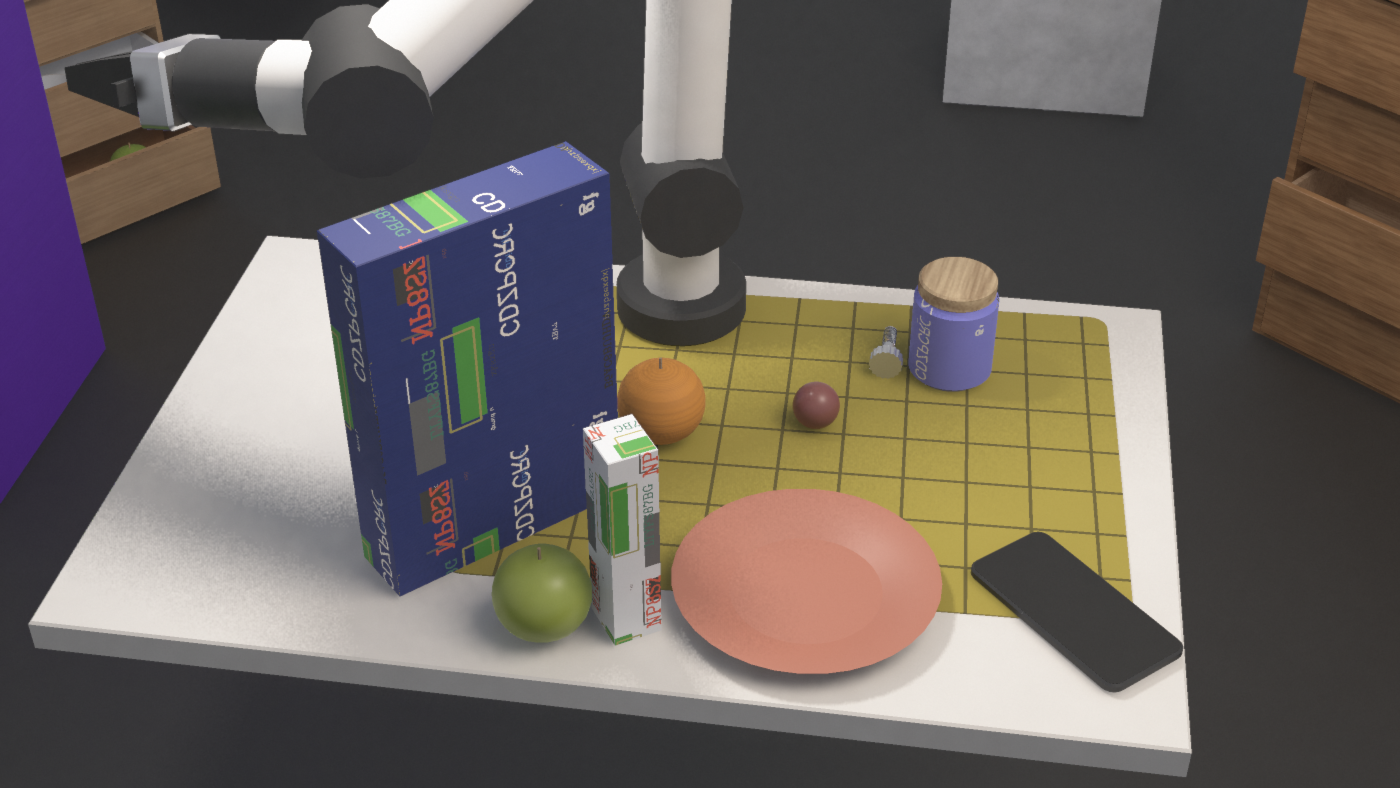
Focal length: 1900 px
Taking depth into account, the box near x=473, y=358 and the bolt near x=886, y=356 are forty-three centimetres apart.
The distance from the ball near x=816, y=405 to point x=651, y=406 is fourteen centimetres.
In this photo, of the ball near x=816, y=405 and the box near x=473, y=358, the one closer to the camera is the box.
